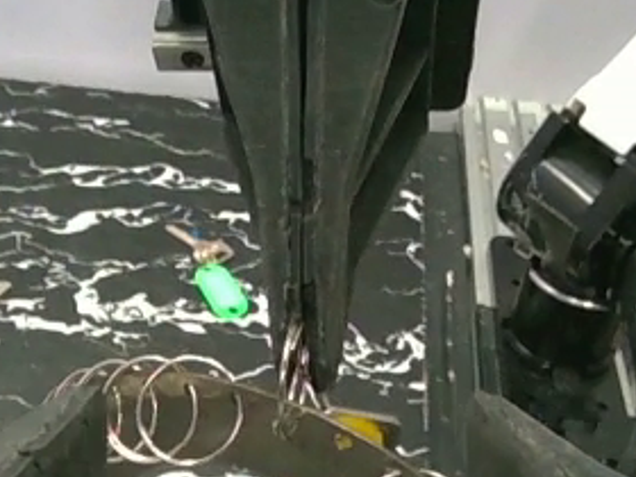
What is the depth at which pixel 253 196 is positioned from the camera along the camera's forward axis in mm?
185

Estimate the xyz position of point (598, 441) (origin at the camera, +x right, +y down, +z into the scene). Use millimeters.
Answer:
(154, 112, 486)

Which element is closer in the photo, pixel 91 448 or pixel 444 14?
pixel 91 448

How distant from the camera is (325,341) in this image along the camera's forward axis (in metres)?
0.17

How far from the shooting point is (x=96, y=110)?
0.72m

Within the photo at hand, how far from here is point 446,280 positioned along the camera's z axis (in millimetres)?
598

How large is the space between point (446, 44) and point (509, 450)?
0.11m

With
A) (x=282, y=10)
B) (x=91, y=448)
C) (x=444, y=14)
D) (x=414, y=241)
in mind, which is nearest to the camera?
(x=91, y=448)

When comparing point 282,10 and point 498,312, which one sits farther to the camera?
point 498,312

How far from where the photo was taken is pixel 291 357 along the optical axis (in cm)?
17.5

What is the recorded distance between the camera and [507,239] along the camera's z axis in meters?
0.62

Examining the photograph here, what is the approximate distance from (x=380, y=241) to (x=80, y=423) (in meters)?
0.49

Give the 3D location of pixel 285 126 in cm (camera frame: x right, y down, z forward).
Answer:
(-0.6, -2.1, 16.9)

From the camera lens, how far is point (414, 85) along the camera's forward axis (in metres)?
0.21

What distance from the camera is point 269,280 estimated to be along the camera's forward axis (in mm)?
174

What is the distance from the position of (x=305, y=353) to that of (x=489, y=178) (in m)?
0.53

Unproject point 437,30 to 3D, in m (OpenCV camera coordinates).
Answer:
(0.026, -0.046, 0.202)

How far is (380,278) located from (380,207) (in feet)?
1.27

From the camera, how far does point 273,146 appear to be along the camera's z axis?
0.17 meters

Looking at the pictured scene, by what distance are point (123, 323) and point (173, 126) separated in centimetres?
22.5

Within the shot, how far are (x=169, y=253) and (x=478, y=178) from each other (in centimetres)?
24.8

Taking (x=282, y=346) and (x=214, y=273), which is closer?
(x=282, y=346)

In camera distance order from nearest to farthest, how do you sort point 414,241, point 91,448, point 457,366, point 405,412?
point 91,448
point 405,412
point 457,366
point 414,241
